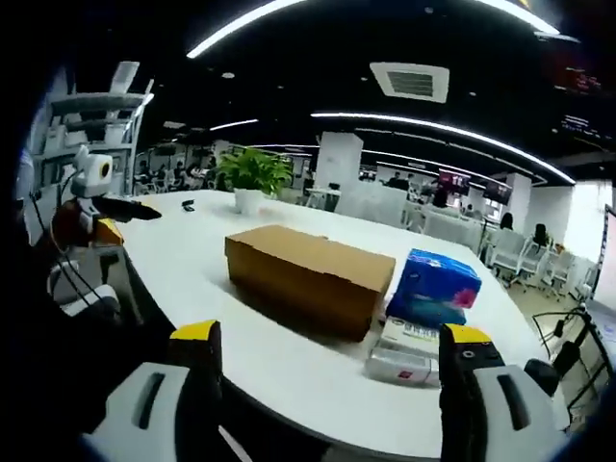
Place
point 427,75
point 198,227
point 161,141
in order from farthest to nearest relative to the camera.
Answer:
point 161,141 → point 427,75 → point 198,227

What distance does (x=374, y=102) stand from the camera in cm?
323.6

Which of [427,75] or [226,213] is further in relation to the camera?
[427,75]

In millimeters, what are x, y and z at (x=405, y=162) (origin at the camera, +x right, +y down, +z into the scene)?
(2223, -1923, 4829)

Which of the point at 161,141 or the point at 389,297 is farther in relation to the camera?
the point at 161,141

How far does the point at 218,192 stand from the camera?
62.26 inches

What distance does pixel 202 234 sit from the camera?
0.60 m

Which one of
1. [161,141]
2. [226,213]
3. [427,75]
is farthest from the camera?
[161,141]

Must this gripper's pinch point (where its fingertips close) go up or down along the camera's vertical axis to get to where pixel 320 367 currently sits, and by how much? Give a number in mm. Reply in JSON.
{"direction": "down", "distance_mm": 113}

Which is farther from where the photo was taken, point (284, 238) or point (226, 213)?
point (226, 213)

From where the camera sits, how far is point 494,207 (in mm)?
2738

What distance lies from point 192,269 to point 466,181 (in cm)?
392.3

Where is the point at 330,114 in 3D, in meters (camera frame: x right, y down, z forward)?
(0.195, -2.700, 3.973)

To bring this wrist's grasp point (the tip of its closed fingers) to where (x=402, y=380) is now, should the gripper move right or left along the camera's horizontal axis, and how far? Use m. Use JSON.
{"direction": "right", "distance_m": 0.091}

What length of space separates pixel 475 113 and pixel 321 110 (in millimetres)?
3240

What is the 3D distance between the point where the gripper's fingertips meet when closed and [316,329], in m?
0.19

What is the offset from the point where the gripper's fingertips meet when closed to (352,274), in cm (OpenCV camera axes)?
(3.1, 0.0, 14.6)

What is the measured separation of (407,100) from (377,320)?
150.43 inches

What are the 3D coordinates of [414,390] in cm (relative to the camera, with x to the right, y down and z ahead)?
(11.6, 19.6, 17.9)

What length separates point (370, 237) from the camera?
873 millimetres

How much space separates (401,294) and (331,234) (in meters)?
0.56

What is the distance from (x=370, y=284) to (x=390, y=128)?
527.0 cm

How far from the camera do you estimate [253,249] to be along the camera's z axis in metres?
0.31

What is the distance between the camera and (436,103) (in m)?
2.53

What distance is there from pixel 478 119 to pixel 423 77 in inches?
65.57

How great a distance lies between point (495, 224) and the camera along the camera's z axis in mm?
2816

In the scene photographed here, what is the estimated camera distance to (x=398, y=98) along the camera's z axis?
9.309ft
